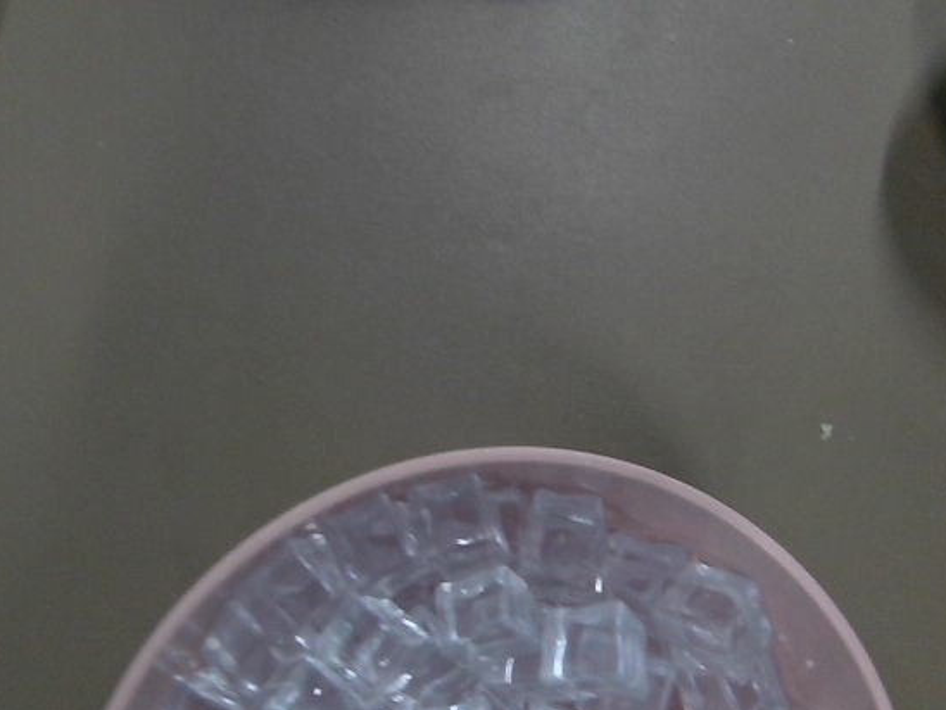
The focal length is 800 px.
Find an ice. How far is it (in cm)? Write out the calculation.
Pixel: (592, 646)
Edges: (543, 646), (645, 649)
Size in the image = sqrt((645 - 543)**2 + (649 - 646)**2) = 102 px
Physical size ~ 2.8 cm
Depth = focal length * physical size / size in the image = 800 * 2.8 / 102 = 22.0 cm
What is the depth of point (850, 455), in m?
0.30
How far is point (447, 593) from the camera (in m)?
0.22
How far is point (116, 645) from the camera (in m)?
0.27
